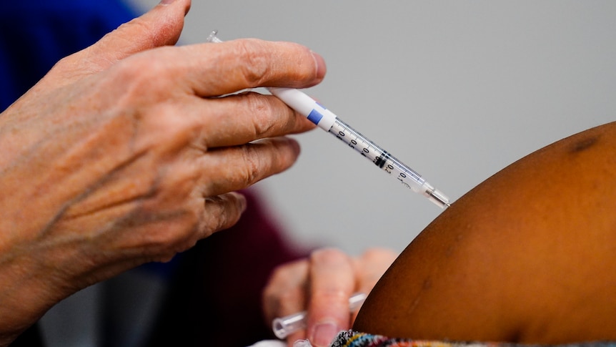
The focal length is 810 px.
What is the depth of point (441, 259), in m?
0.208
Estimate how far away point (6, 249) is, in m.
0.241
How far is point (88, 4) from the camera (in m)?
0.387
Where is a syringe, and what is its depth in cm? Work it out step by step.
Position in the image: (354, 139)
Endpoints: (208, 36), (448, 204)
Apparent size = √((448 - 208)² + (204 - 36)²) = 293 px
Actual size ≈ 10.5 cm
Depth = focal length × actual size / apparent size = 810 × 10.5 / 293 = 29.0 cm
